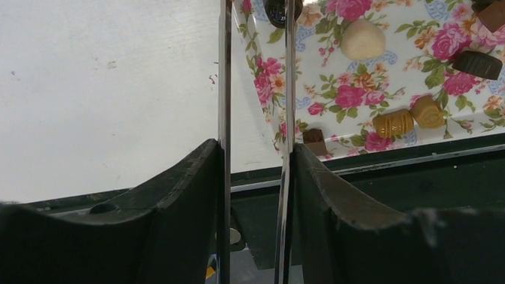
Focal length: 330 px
**Question:** After a top-bottom mirror of this image, would the chocolate at x=503, y=10 sit in the left or right half?
**Answer:** right

**Question:** If the chocolate at x=503, y=10 were dragged vertically to the bottom of the photo, would the bottom-left quarter contain it?
**Answer:** no

